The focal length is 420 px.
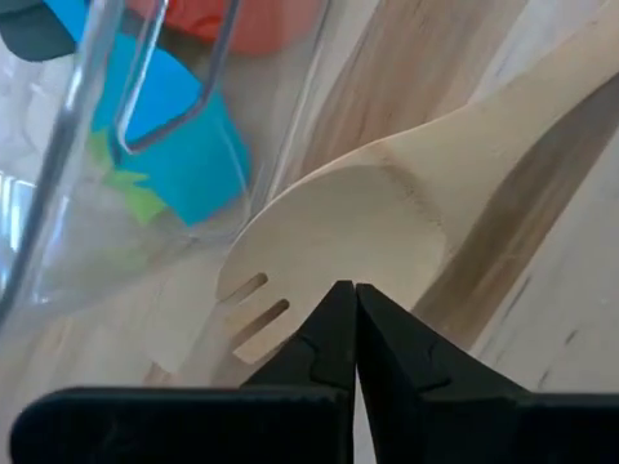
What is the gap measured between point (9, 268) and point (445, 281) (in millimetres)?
195

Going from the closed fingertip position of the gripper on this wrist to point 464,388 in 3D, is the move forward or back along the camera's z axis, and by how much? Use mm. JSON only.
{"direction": "back", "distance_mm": 52}

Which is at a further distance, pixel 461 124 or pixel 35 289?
pixel 35 289

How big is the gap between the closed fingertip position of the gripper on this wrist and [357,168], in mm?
52

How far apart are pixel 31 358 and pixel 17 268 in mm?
43

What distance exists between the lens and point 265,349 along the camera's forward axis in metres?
0.154

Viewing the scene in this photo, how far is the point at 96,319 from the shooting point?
18.4 centimetres

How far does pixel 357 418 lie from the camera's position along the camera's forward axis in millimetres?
155

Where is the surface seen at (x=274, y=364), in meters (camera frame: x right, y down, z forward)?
(-0.006, 0.021, 0.065)

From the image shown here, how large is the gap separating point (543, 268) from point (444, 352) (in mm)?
87

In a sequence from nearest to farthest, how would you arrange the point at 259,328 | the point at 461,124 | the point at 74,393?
the point at 74,393, the point at 461,124, the point at 259,328

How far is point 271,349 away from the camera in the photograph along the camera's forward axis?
0.504 feet

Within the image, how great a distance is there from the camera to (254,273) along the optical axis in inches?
6.09

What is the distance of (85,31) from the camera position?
0.142 metres

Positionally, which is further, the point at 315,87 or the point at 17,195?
the point at 17,195

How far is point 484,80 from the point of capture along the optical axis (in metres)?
0.139

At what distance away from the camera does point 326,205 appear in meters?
0.146

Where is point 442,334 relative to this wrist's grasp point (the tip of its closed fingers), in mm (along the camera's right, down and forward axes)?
(36, 16, 36)

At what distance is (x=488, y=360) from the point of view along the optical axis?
0.142m

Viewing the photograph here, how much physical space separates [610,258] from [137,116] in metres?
0.166

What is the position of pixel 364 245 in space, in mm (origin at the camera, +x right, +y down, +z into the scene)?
(19, 5, 146)

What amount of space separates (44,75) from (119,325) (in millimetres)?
116

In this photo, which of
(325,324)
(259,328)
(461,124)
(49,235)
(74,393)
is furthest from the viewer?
(49,235)

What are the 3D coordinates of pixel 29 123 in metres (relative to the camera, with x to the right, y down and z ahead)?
(-0.127, -0.049, 0.190)

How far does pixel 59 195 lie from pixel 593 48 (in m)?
0.213

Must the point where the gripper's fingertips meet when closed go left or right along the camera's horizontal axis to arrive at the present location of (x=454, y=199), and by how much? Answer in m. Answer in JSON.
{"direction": "right", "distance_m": 0.036}

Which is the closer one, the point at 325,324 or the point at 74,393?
the point at 74,393
